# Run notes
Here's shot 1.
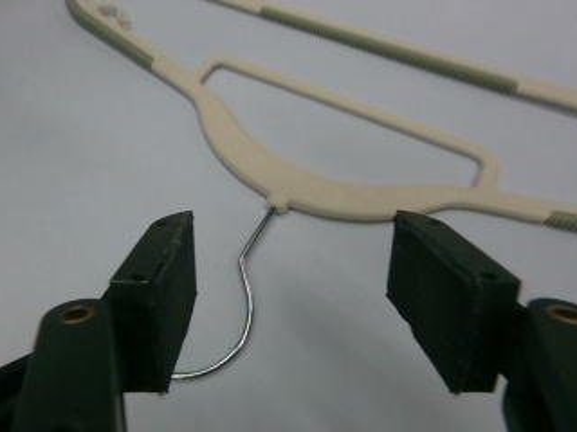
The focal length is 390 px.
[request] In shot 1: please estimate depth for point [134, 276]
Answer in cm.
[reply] 6.8
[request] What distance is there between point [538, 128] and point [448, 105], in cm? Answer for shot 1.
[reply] 4.3
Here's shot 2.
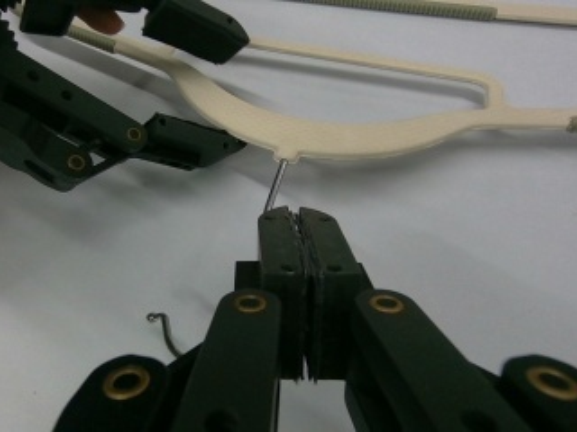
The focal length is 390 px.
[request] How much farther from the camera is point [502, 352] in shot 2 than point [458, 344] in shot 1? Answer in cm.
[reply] 5.8
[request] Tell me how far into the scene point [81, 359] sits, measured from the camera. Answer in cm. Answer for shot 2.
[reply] 13.7
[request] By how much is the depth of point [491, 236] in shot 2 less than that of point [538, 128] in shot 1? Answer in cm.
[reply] 4.6
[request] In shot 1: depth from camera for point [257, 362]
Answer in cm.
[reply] 13.1
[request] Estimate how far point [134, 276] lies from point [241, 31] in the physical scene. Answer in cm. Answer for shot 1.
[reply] 20.3
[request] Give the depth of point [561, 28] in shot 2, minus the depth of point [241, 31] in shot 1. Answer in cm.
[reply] -3.2
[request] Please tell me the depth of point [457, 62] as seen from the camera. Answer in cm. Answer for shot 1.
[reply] 21.9
